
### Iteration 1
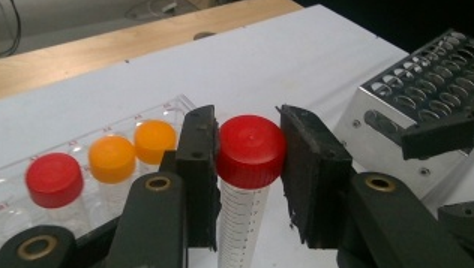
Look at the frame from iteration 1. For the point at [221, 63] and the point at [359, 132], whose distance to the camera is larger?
the point at [221, 63]
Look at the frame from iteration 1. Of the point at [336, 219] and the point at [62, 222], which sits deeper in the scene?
the point at [62, 222]

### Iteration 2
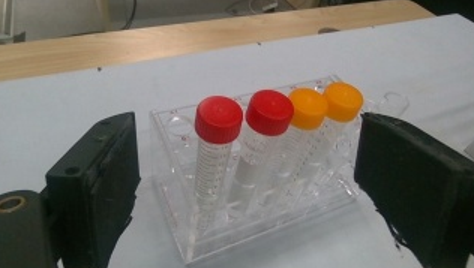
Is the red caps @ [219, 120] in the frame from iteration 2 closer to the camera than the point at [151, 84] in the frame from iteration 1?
yes
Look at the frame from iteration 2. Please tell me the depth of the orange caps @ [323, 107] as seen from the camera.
approximately 166 millimetres

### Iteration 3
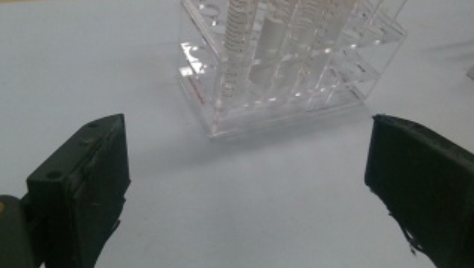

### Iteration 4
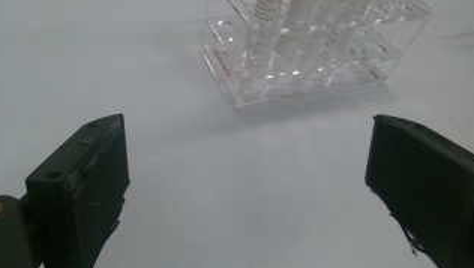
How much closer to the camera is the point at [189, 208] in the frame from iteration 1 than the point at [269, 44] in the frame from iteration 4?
139 millimetres
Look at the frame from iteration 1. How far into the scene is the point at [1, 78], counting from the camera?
approximately 359 millimetres
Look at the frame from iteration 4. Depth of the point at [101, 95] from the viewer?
approximately 240 millimetres
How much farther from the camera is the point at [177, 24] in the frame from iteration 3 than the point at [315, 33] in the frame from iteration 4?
114 millimetres
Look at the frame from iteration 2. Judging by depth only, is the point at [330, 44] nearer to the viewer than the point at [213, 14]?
yes
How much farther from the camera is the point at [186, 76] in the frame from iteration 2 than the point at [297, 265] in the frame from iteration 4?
172 millimetres
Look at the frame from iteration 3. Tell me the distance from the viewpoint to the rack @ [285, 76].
approximately 238 millimetres
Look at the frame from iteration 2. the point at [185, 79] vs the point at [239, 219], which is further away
the point at [185, 79]
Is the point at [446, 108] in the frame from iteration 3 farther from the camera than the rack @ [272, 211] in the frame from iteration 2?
yes
